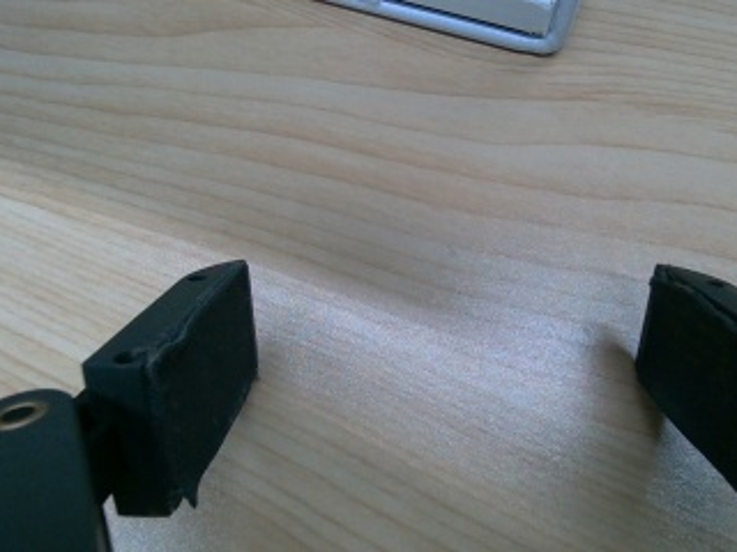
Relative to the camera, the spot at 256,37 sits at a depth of 0.150 meters.
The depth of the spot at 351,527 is 0.089 meters.
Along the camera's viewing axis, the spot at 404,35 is 0.147 meters out.
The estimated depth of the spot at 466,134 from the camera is 0.129 meters.
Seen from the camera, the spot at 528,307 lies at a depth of 0.106 meters.
